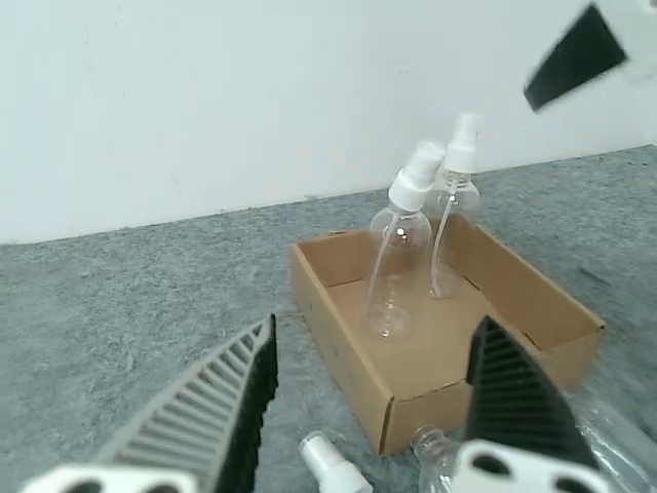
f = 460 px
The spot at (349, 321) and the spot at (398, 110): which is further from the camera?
the spot at (398, 110)

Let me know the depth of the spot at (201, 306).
36.6 centimeters

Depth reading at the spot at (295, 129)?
47.5 centimeters

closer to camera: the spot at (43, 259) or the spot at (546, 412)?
the spot at (546, 412)

